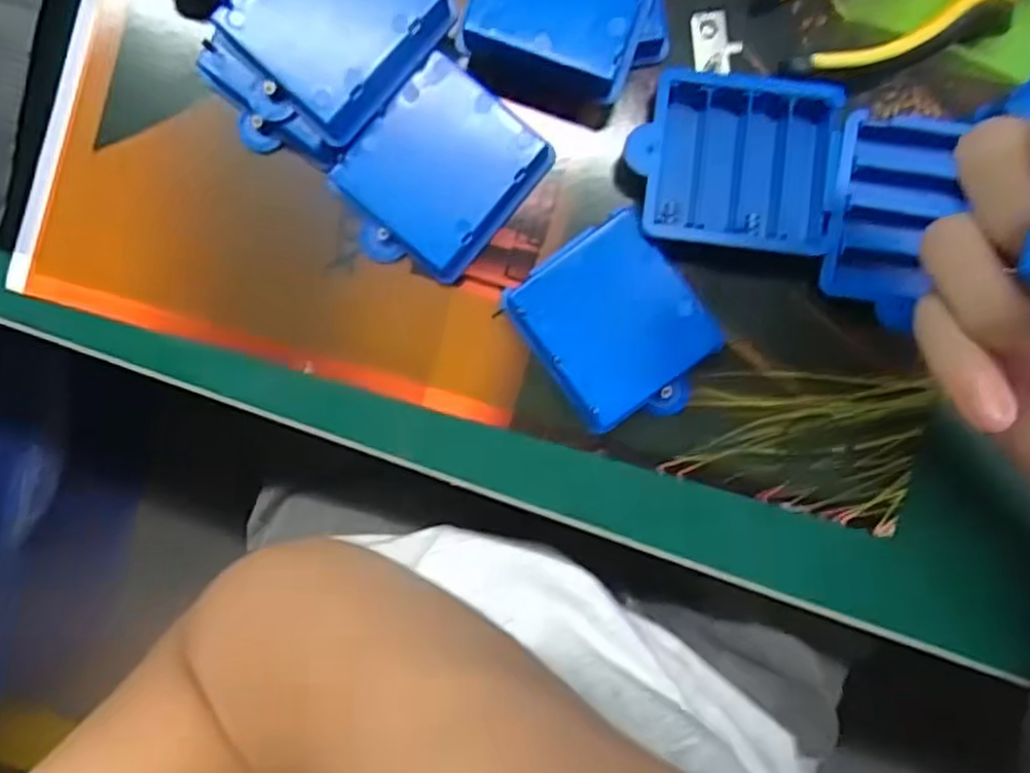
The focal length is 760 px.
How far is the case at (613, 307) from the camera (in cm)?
30.1
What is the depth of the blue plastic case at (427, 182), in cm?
29.8
